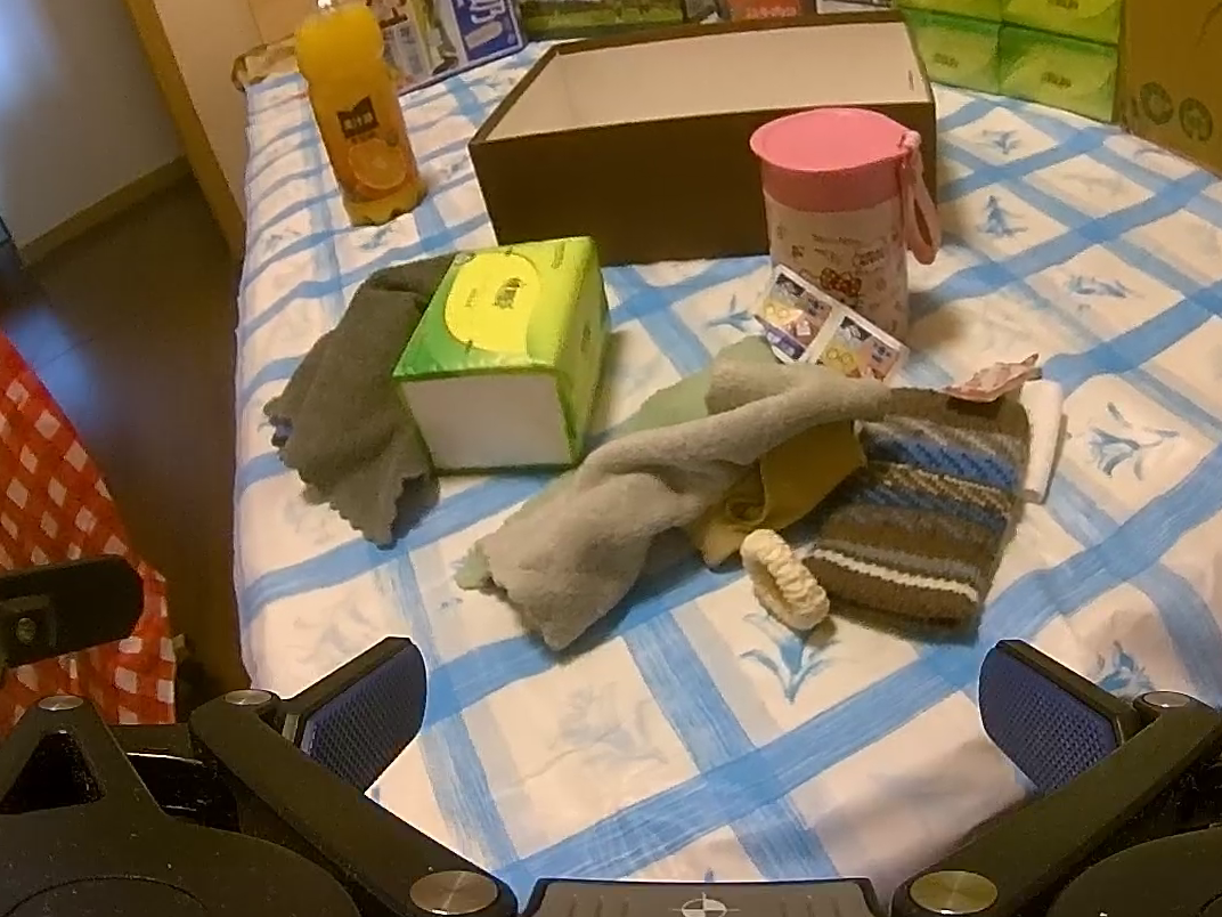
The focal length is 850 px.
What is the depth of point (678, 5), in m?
1.090
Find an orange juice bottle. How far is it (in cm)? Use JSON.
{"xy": [347, 72], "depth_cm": 70.6}
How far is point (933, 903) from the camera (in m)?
0.055
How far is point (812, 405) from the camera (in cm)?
39.4
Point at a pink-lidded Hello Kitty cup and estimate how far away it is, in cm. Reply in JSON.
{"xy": [847, 196], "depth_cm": 45.5}
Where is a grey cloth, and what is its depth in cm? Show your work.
Pixel: (568, 557)
Endpoints: (510, 599), (825, 369)
Span in pixels = √((825 − 510)² + (599 − 369)²) = 390 px
Actual span ≈ 18.3 cm
Depth = focal length × actual span ÷ span in pixels = 850 × 18.3 ÷ 390 = 39.9 cm
